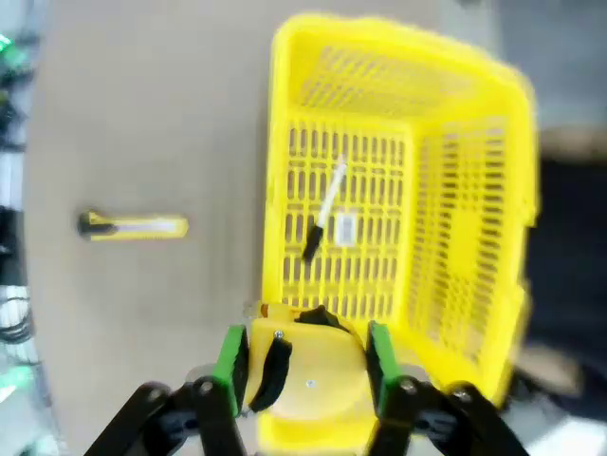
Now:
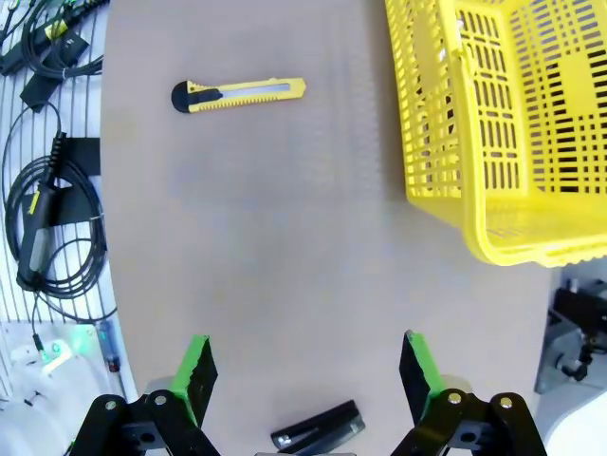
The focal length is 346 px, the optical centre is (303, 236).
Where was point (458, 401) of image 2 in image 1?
on the gripper
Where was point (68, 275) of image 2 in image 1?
[10, 324]
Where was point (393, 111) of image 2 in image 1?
hidden
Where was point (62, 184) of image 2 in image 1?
[2, 251]
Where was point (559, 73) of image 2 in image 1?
[449, 225]
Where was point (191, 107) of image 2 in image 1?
[92, 237]
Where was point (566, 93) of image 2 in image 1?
[451, 249]
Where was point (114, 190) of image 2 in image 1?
[37, 292]
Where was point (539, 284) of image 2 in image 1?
hidden
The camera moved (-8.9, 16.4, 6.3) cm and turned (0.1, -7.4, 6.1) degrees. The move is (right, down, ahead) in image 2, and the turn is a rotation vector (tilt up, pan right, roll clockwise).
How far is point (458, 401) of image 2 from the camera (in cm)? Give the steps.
In image 1: it moves with the camera, so can't triangulate
Depth ≈ 8.8 cm
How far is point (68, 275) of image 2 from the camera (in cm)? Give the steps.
In image 1: (10, 324)
Lens distortion: too large to triangulate
Depth ≈ 48.3 cm
